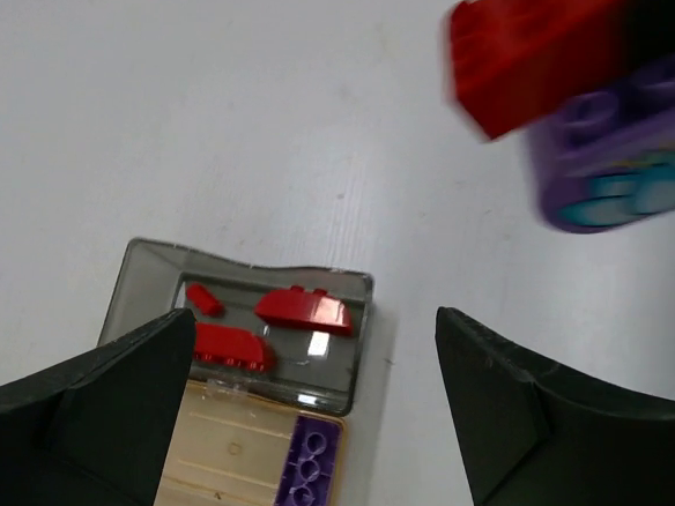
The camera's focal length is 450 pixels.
please estimate depth for the spot at pixel 64,37
[centimeters] Return JSON.
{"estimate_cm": 43.7}
please estimate depth for the spot at pixel 277,51
[centimeters] Return JSON.
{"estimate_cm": 39.3}
please estimate depth for the spot at pixel 372,315
[centimeters] Return JSON.
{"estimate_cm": 31.4}
please estimate depth for the spot at pixel 428,280
[centimeters] Return JSON.
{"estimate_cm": 31.6}
please estimate depth for the spot at pixel 331,176
[centimeters] Return JSON.
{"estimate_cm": 35.0}
